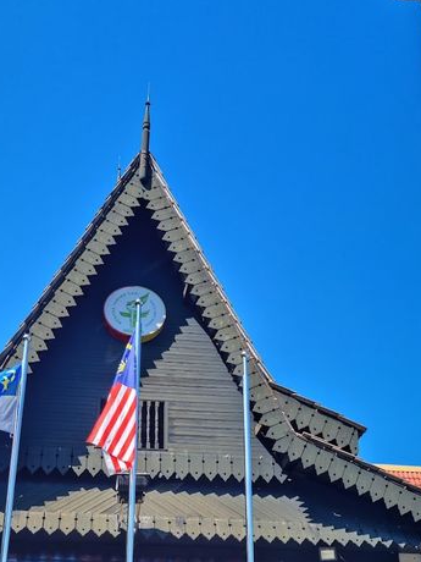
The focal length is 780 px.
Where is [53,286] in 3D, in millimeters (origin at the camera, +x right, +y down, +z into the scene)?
(-2521, 98, 12551)

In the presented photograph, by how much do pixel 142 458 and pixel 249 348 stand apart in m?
2.55

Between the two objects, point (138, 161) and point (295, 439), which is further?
point (138, 161)

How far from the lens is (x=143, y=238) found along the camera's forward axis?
14189 mm

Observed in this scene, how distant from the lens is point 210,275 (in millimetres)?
13259

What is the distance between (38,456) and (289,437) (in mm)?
3788

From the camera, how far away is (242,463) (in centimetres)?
1204

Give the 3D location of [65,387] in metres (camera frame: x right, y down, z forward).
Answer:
(-2.32, 1.71, 12.36)

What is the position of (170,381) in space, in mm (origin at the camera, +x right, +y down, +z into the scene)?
(-669, 1674, 12880)

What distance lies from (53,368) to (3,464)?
6.22 ft

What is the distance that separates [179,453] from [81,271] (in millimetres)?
3331

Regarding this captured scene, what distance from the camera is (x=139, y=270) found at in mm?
13854

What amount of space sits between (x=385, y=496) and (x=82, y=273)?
19.2ft

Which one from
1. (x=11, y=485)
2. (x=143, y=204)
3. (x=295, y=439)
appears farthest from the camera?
(x=143, y=204)

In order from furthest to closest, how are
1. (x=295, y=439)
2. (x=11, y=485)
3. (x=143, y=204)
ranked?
(x=143, y=204) → (x=295, y=439) → (x=11, y=485)

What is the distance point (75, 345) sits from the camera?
1284 cm

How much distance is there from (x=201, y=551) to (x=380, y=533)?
2.66 metres

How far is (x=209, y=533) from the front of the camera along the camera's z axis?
34.1 feet

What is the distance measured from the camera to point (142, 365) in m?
12.9

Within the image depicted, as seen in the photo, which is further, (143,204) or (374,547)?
(143,204)

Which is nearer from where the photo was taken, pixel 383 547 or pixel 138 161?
pixel 383 547

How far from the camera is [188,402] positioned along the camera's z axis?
12710mm

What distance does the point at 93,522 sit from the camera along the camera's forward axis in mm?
10224
